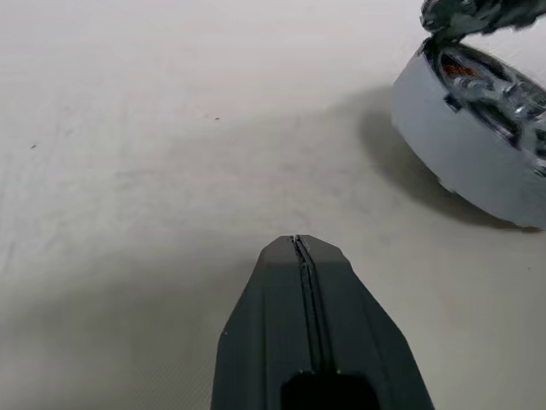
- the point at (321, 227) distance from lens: 15 centimeters.
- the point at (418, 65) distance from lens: 16 centimeters.
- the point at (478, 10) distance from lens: 16 centimeters.
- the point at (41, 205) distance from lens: 15 centimeters.
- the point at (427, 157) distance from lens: 16 centimeters.
